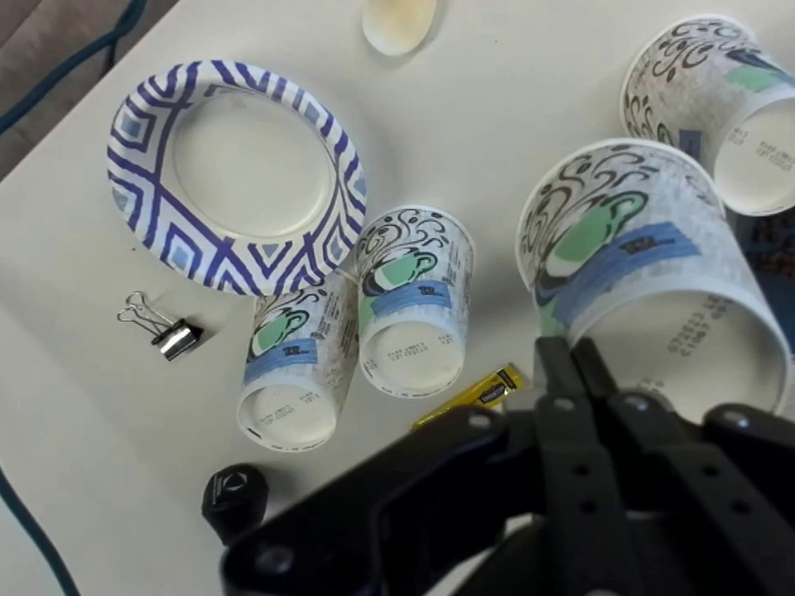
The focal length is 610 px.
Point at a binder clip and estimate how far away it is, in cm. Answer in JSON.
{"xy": [174, 334], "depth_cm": 46.1}
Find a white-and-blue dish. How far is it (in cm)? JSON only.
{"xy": [254, 238], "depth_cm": 42.4}
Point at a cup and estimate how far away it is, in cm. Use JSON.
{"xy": [715, 102], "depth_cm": 29.1}
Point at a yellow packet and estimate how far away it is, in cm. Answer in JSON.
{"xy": [483, 391], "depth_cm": 51.6}
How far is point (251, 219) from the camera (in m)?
0.42
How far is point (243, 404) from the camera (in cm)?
36.8
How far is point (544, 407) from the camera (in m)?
0.13
